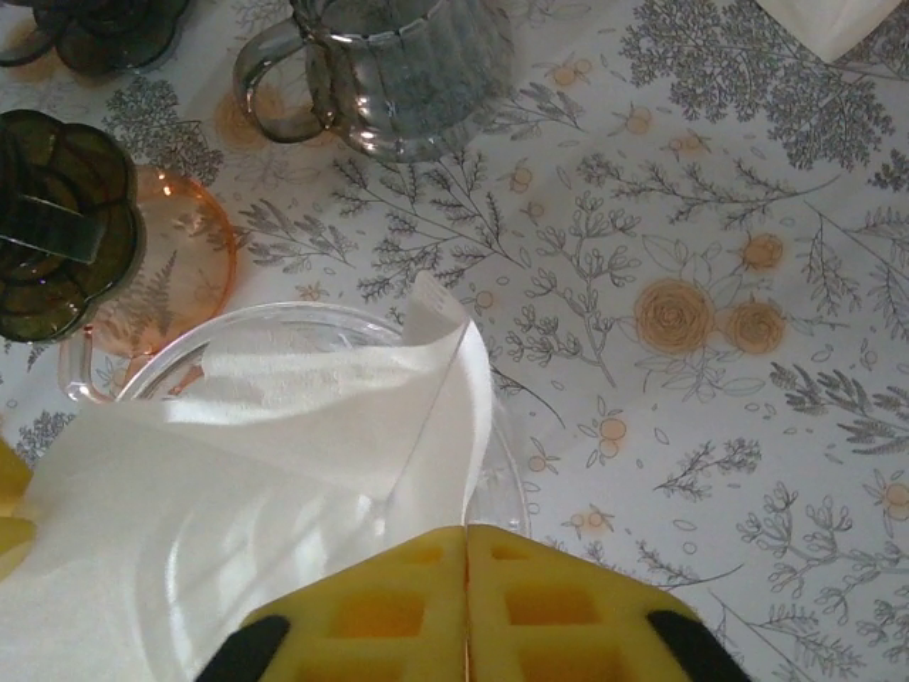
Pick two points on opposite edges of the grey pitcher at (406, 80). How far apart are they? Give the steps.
Real span ≈ 13.5 cm
Endpoints: (235, 80), (509, 80)
Span in pixels = 509 - 235 = 274 px
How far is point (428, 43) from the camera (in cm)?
22.5
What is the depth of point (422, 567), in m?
0.07
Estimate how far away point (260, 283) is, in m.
0.31
